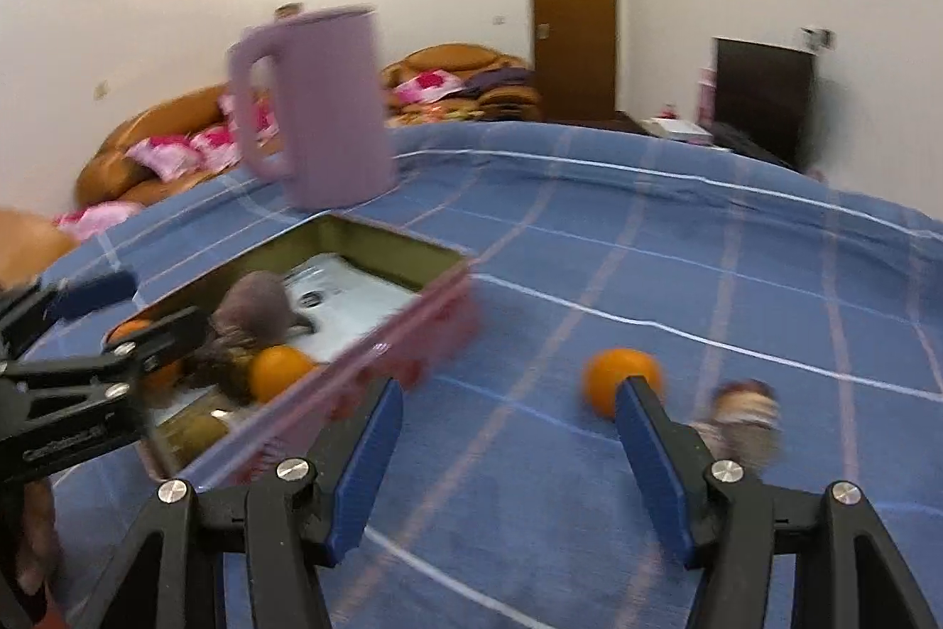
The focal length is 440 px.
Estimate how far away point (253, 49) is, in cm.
32.4
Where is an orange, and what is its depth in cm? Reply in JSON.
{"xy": [613, 365], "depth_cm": 19.3}
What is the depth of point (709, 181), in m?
0.35
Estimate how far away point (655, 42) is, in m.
3.07
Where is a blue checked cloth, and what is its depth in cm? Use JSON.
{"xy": [510, 571], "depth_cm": 13.2}
